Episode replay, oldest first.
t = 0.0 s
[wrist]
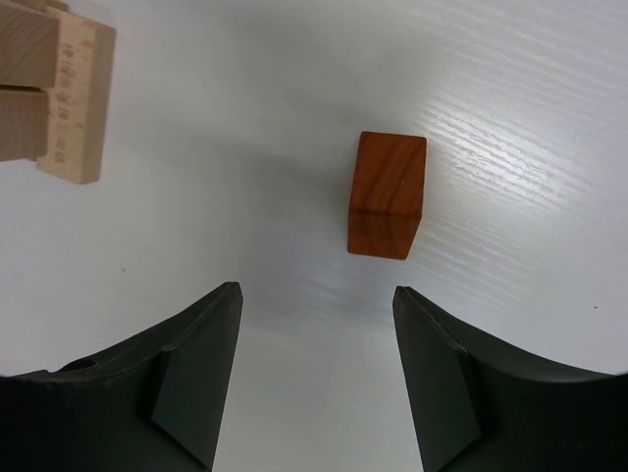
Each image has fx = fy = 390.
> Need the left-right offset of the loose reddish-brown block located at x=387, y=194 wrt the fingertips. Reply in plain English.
0.030 meters to the right to line up with the loose reddish-brown block located at x=387, y=194.
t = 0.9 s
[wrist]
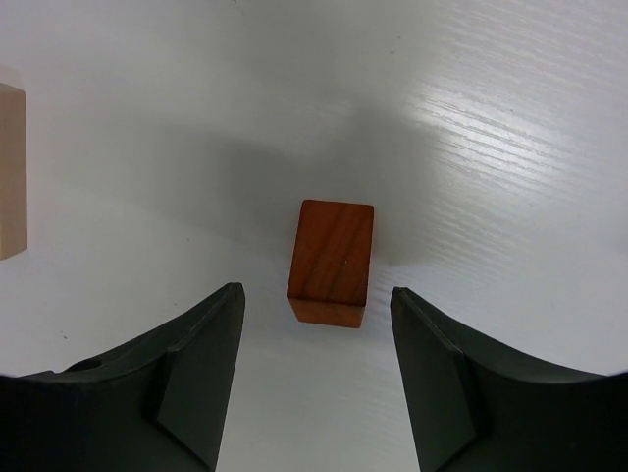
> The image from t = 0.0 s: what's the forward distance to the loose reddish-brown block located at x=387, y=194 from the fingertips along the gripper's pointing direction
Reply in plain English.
0.035 meters along the approach axis.
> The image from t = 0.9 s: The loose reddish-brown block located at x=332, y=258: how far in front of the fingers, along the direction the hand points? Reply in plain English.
Something like 0.009 meters.
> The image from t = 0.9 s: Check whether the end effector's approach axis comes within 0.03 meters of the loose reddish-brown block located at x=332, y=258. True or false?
True
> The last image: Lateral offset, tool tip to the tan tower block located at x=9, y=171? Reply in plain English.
My estimate is 0.130 meters to the left.
